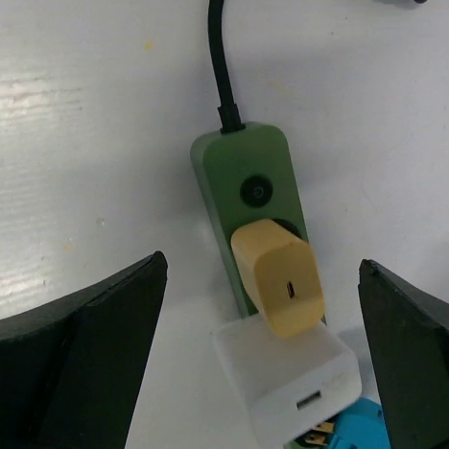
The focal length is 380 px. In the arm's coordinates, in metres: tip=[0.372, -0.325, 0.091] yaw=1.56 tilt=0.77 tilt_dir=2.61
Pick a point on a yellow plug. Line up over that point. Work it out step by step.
Yellow plug: at (274, 261)
Where the gripper would land: (251, 257)
Offset right in the image ≈ 0.008 m
Offset up in the image ≈ -0.001 m
Image right, in the arm's axes = (cos(yaw), sin(yaw)) = (cos(1.56), sin(1.56)) = (0.011, 1.000)
Image up, in the arm's axes = (-sin(yaw), cos(yaw)) = (-1.000, 0.011)
Move = offset right × image right + offset up × image up = 0.008 × (0.011, 1.000) + (-0.001) × (-1.000, 0.011) = (0.001, 0.008) m
Goal = tip + move = (0.372, -0.325) + (0.001, 0.008) = (0.373, -0.317) m
Length of the move = √(0.001² + 0.008²) = 0.008 m
Lined up to begin with (within 0.02 m)? 0.008 < 0.02, so yes
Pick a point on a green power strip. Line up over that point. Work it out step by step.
Green power strip: at (243, 168)
Where the gripper would land: (251, 257)
Offset right in the image ≈ 0.010 m (measured parallel to the ground, though from here the point appears left of the landing spot)
Offset up in the image ≈ 0.034 m
Image right, in the arm's axes = (cos(yaw), sin(yaw)) = (cos(1.56), sin(1.56)) = (0.011, 1.000)
Image up, in the arm's axes = (-sin(yaw), cos(yaw)) = (-1.000, 0.011)
Move = offset right × image right + offset up × image up = 0.010 × (0.011, 1.000) + 0.034 × (-1.000, 0.011) = (-0.034, 0.010) m
Goal = tip + move = (0.372, -0.325) + (-0.034, 0.010) = (0.338, -0.315) m
Length of the move = √((-0.034)² + 0.010²) = 0.035 m
Lined up to begin with (within 0.02 m)? 0.035 ≥ 0.02, so no
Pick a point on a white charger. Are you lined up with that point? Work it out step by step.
White charger: at (295, 381)
Where the gripper would land: (251, 257)
Offset right in the image ≈ 0.013 m
Offset up in the image ≈ -0.051 m
Image right, in the arm's axes = (cos(yaw), sin(yaw)) = (cos(1.56), sin(1.56)) = (0.011, 1.000)
Image up, in the arm's axes = (-sin(yaw), cos(yaw)) = (-1.000, 0.011)
Move = offset right × image right + offset up × image up = 0.013 × (0.011, 1.000) + (-0.051) × (-1.000, 0.011) = (0.051, 0.012) m
Goal = tip + move = (0.372, -0.325) + (0.051, 0.012) = (0.423, -0.313) m
Length of the move = √(0.051² + 0.012²) = 0.052 m
Lined up (within 0.02 m)? 0.052 ≥ 0.02, so no
